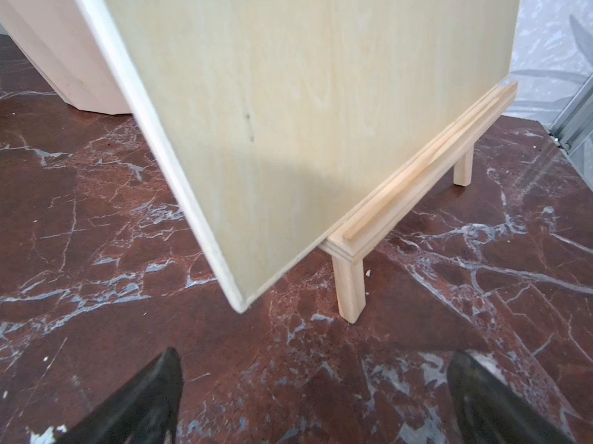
- How far above or below the gripper's pointing line does the board seen at (293, 77) sit in the in-hand camera?
- Up: 8.4 centimeters.
- In the direction the fingers point, how far is the small easel seen at (449, 150) ahead of the jaws?
- 9.6 centimeters.
- in the cam frame, jaws up or down toward the small easel seen at (449, 150)
- Up.
- Does the small easel seen at (449, 150) appear on the left or right relative to the tool tip?
- Right.
- Left/right offset of the board seen at (293, 77) with respect to the end effector?
- Left: 0.7 centimeters.
- How much more forward travel do the fingers need to be level with the board seen at (293, 77)?
- 3.0 centimeters.
